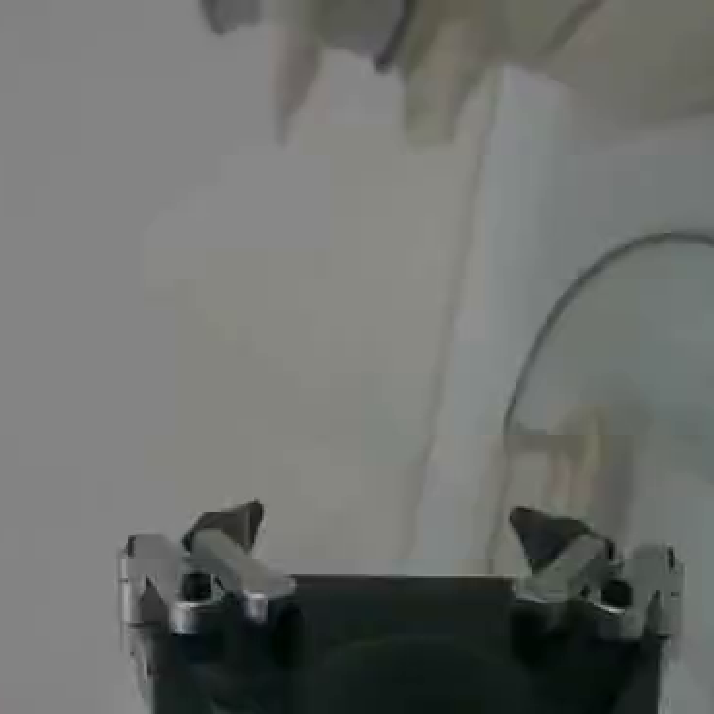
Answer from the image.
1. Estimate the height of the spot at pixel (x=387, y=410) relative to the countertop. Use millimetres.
about 49 mm
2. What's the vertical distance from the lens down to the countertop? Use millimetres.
about 190 mm
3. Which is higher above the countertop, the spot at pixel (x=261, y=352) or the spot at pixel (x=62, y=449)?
the spot at pixel (x=62, y=449)
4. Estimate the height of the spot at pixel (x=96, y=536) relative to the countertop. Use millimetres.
about 309 mm
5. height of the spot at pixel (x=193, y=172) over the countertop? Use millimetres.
about 253 mm
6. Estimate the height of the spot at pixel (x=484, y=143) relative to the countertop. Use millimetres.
about 0 mm
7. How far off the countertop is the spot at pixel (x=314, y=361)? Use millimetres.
about 126 mm
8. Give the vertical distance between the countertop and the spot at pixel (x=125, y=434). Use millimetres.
about 290 mm
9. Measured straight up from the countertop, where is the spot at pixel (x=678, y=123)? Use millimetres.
about 0 mm
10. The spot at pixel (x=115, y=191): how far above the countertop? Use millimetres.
about 316 mm
